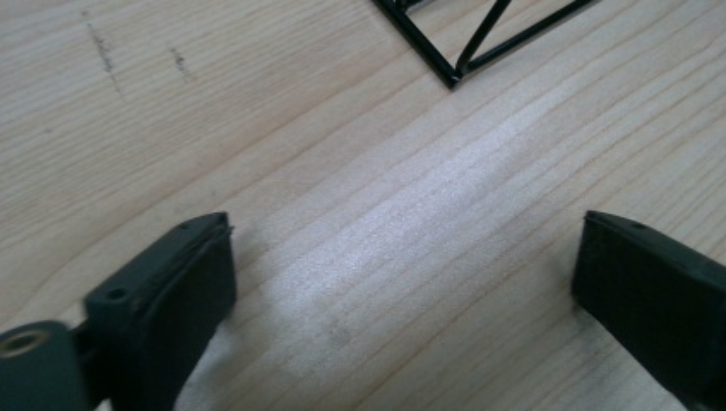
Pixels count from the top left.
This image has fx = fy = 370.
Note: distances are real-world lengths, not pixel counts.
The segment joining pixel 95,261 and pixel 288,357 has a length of 6 centimeters.
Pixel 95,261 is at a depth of 10 centimeters.
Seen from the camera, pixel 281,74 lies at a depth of 12 centimeters.
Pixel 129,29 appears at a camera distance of 13 centimeters.
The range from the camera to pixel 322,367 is 10 centimeters.
